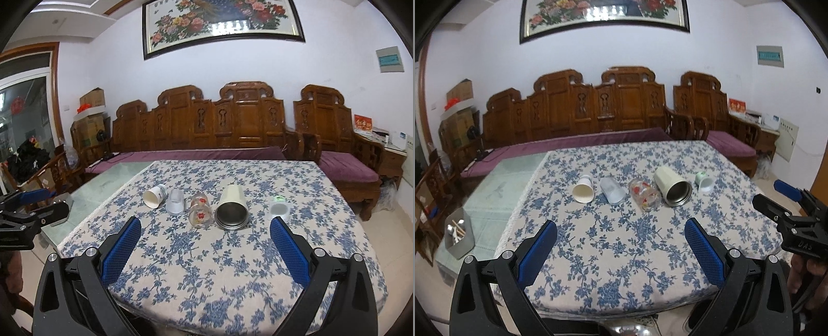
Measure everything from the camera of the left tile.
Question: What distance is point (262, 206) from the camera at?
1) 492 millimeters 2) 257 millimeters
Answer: 1

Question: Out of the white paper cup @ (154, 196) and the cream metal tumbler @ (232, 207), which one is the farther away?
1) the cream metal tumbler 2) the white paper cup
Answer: 2

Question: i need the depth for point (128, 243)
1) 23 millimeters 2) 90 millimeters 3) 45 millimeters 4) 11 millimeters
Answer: 2

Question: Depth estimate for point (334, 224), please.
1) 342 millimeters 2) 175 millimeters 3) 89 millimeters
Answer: 1

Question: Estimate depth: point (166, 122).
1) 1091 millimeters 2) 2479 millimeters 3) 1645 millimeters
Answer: 3

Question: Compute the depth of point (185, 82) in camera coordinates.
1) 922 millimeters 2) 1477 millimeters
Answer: 2

